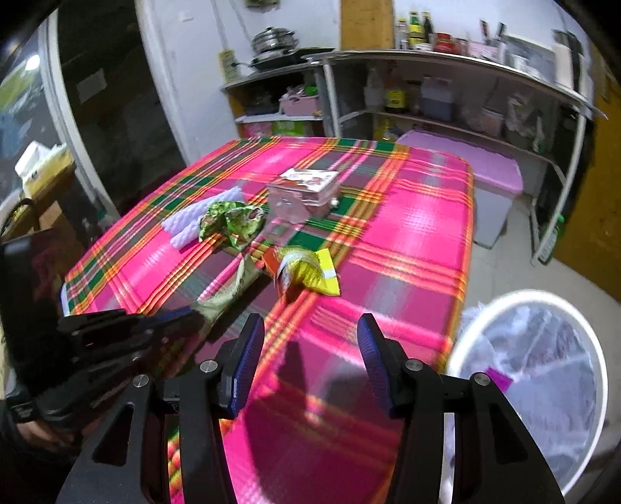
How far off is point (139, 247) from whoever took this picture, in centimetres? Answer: Roughly 30.3 cm.
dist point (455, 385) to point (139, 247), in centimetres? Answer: I get 40.1 cm.
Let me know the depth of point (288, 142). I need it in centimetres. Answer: Depth: 47.3 cm.
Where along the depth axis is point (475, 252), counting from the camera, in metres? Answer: Looks like 0.807 m.
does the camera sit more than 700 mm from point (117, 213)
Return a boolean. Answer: true
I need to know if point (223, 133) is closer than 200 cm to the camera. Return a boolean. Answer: true
